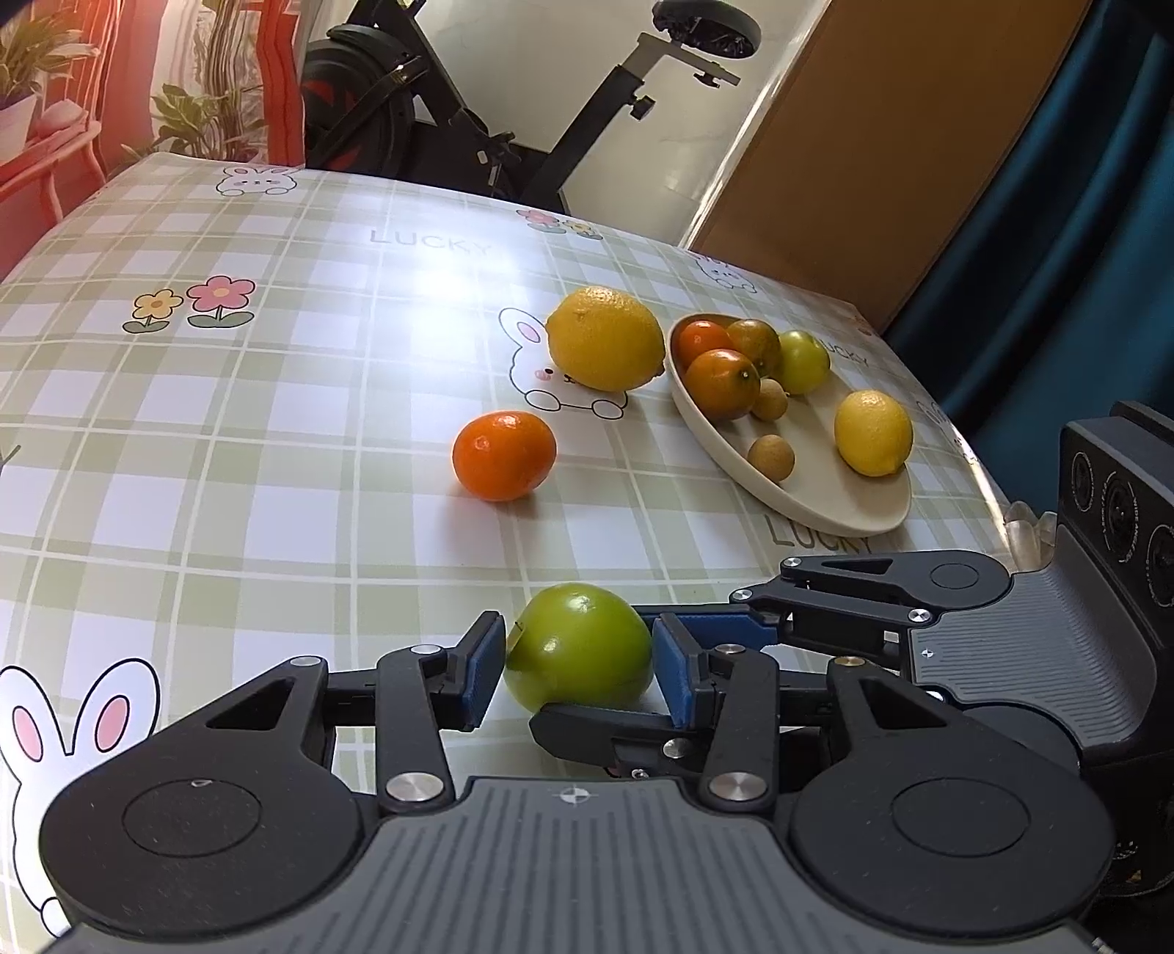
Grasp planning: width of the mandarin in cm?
About 4.1 cm.

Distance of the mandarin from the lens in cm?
About 20.2 cm.

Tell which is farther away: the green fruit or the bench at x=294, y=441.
The bench.

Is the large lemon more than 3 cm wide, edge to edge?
Yes.

